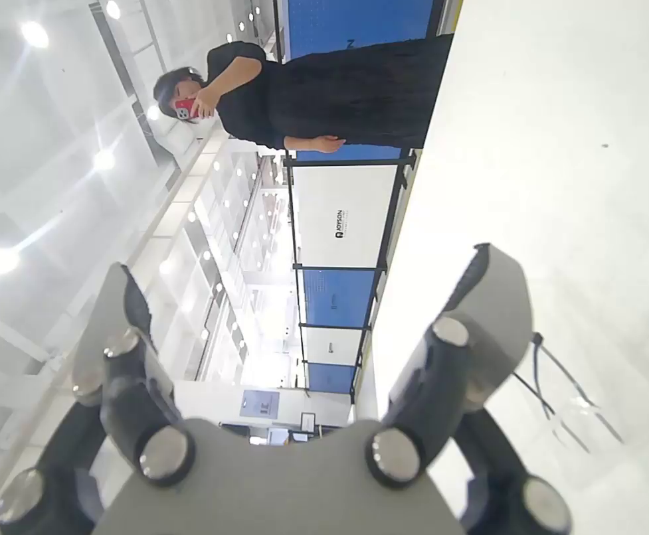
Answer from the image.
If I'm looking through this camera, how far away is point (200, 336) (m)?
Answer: Approx. 5.771 m
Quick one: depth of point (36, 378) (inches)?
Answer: Approx. 120.5 in
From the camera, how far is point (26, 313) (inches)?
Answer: Approx. 112.9 in
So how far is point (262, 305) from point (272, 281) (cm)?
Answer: Approx. 56.7 cm
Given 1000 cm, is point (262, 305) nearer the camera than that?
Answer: Yes
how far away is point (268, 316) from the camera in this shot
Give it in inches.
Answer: Approx. 239.8 in
